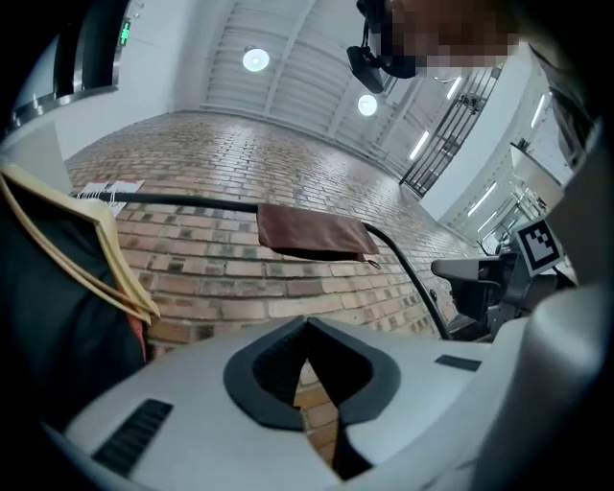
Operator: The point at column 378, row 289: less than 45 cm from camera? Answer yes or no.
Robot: no
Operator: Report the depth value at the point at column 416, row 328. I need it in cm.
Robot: 49.9 cm
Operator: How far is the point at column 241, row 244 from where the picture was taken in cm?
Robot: 46.6 cm
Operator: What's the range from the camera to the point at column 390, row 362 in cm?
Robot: 4.6 cm
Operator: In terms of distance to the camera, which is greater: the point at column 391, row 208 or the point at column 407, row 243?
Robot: the point at column 391, row 208
